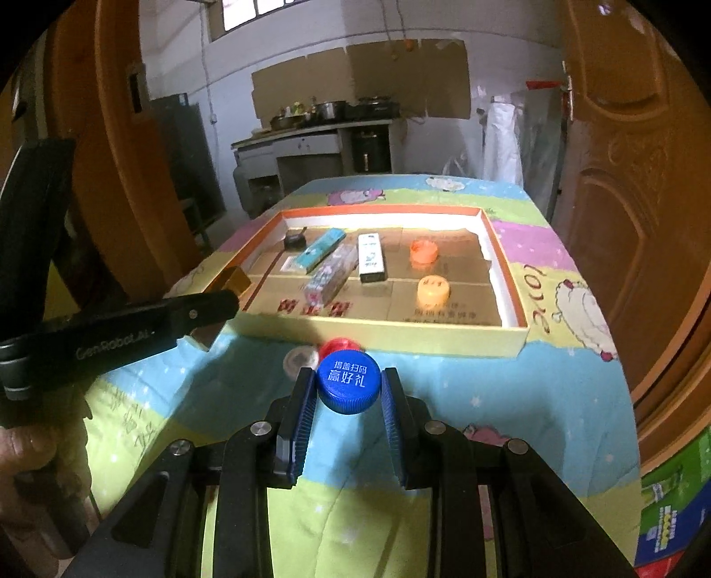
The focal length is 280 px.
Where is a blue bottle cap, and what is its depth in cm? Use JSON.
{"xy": [349, 385], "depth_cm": 11.3}
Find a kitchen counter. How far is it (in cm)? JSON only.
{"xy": [320, 134], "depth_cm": 150.6}
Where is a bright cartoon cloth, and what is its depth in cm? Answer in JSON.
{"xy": [578, 356], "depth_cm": 17.1}
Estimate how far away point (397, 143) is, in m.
1.538
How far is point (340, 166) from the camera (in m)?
1.755
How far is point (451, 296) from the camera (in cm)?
24.5
